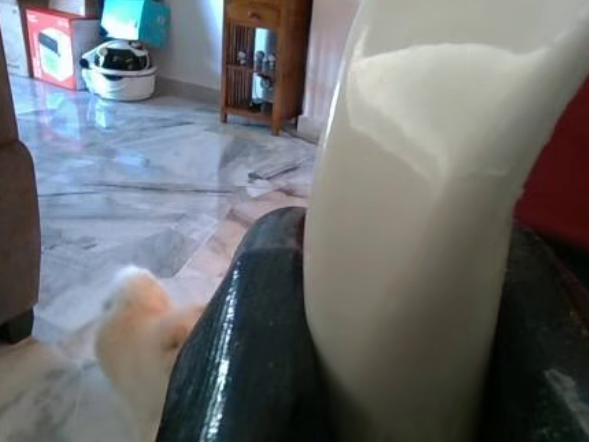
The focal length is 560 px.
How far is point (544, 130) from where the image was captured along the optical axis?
70 mm

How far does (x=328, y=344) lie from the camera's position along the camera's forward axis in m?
0.060

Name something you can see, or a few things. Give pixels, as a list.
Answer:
- cream dustpan handle (451, 163)

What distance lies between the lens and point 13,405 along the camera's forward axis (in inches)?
41.67

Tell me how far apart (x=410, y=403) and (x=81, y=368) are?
1.223 m

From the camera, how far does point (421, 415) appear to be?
5.9cm

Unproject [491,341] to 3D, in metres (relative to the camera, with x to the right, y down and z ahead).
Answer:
(0.022, 0.013, 0.060)

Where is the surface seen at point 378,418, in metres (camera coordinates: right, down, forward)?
(0.009, 0.022, 0.060)

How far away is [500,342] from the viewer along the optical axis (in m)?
0.061

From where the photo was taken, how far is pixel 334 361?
6.0 cm

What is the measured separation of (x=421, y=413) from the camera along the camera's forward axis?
59 mm

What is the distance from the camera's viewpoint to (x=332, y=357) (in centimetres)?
6.0
